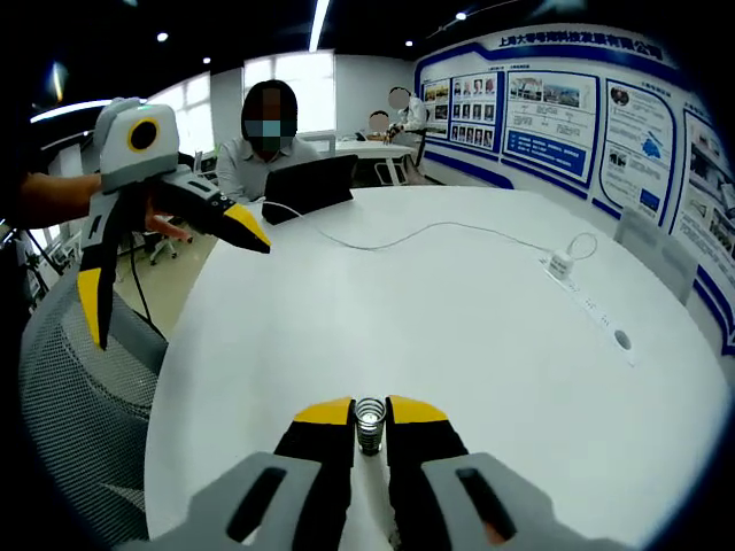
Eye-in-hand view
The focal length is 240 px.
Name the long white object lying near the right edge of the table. A power strip
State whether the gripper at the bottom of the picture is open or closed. It is nearly closed, with its fingertips gripping a small object.
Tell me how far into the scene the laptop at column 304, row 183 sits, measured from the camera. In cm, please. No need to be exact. Somewhere near 47 centimeters.
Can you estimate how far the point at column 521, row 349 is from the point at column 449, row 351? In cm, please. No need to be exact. approx 9 centimeters
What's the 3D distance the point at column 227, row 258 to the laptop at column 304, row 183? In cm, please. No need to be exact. Close to 23 centimeters.
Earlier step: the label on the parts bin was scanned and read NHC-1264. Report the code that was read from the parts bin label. The parts bin label read NHC-1264.
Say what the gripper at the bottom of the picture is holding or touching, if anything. It is holding a small, shiny metallic object with a ridged, coil-like look.
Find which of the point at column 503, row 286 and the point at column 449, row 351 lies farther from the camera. Looks like the point at column 503, row 286.
